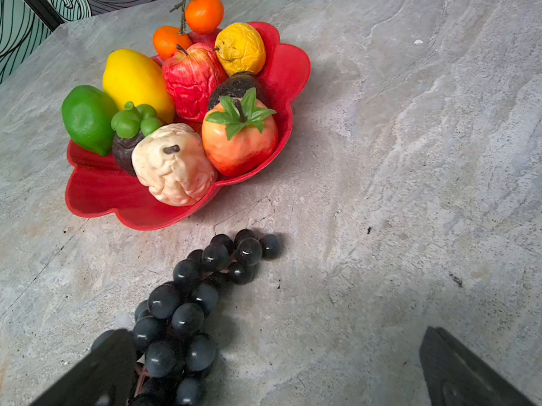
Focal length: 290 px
gripper too close to the apple at 194,72. which way should it move sideways, left or right?
Right.
In this photo, with respect to the red flower-shaped fruit bowl at 101,191, does the apple at 194,72 appear left or right?
Right.
Is the tool center point of the end effector to the left of the lemon at 240,43? (yes/no)
No.
For moving the lemon at 240,43 to the red flower-shaped fruit bowl at 101,191, state the direction in the image: up or down.
Down.
Answer down or up: on screen, which way is the apple at 194,72 from the red flower-shaped fruit bowl at 101,191?
Up.
Would moving the gripper ahead by 0.18 m carry its fingertips past the lemon at 240,43? (yes/no)
No.
